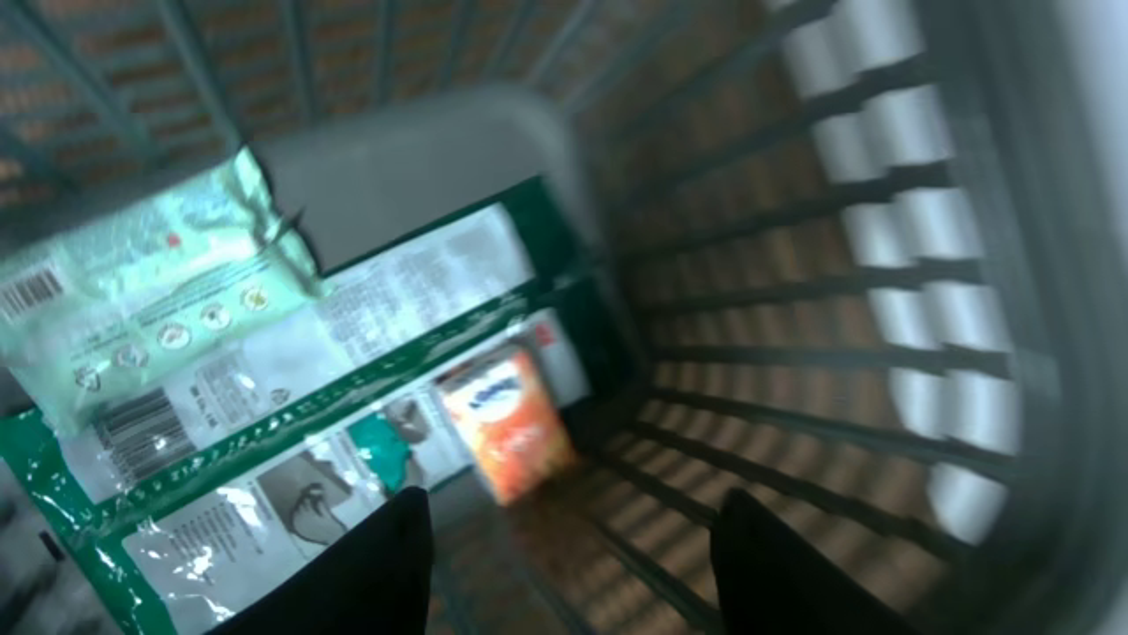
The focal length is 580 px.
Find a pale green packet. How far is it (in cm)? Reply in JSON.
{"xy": [150, 284], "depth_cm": 26.2}
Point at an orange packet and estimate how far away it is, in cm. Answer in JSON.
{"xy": [496, 394], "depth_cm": 30.8}
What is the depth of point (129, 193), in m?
0.266
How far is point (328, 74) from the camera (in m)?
0.259
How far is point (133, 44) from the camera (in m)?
0.190
